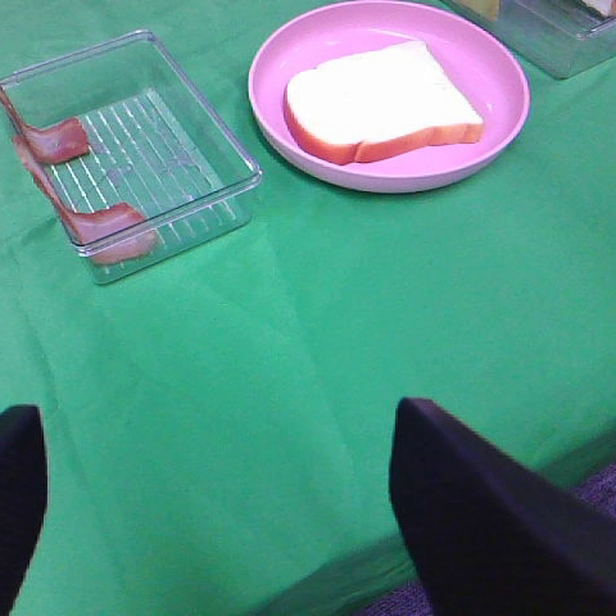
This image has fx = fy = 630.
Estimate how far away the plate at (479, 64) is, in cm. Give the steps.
Real size ≈ 20.8 cm
Edges: (249, 96), (529, 96)
Size in the image = 529 − 249 = 280 px
Depth = focal length × real size / size in the image = 630 × 20.8 / 280 = 46.8 cm
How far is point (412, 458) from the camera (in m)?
0.109
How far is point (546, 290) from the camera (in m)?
0.412
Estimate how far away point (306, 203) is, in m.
0.464
